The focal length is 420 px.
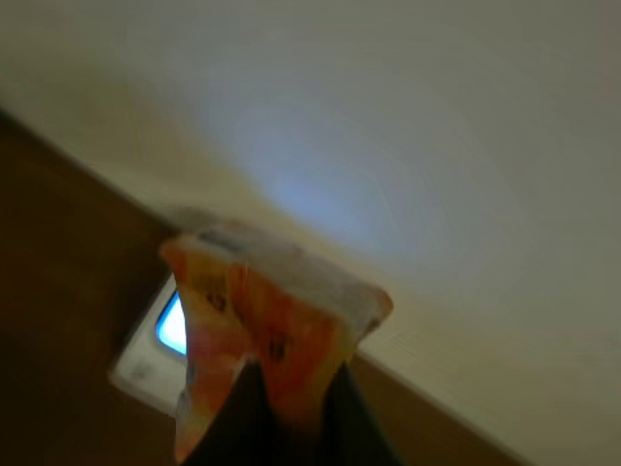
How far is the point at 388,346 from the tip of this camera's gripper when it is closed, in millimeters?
332

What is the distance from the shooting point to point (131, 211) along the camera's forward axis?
0.38 m

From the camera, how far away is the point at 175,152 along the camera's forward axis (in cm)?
32.0

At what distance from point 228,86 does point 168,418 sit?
25.3 cm

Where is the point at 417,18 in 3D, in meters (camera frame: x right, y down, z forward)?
(0.049, -0.099, 0.194)

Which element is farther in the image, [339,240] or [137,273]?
[137,273]

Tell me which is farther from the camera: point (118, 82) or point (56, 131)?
point (56, 131)

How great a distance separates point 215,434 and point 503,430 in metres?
0.47

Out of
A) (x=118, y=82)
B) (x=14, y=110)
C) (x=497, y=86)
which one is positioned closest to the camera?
(x=497, y=86)

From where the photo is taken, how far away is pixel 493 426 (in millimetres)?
445

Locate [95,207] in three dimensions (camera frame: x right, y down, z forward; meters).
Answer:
(-0.194, -0.023, 0.367)

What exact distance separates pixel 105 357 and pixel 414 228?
9.98 inches

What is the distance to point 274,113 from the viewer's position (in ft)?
0.86

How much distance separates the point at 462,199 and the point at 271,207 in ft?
0.46

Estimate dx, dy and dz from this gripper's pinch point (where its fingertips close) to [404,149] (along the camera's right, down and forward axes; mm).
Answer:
(59, -83, 151)

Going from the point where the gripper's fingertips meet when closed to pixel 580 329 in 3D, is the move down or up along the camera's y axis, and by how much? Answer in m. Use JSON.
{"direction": "down", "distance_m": 0.032}

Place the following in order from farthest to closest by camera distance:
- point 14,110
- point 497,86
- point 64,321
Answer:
point 14,110 > point 64,321 > point 497,86

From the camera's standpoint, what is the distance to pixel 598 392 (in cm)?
34.2

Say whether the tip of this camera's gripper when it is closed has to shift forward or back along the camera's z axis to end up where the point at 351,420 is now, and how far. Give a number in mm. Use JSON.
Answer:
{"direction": "back", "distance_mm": 27}

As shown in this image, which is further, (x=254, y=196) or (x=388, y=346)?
(x=388, y=346)

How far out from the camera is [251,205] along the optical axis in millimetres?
331

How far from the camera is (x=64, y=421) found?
0.948ft

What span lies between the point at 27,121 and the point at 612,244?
0.45 m

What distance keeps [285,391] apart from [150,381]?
24.8 cm

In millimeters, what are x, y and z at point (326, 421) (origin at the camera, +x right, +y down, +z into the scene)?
(3, 33, 73)

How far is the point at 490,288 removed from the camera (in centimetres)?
30.1

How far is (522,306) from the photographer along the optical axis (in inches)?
11.96
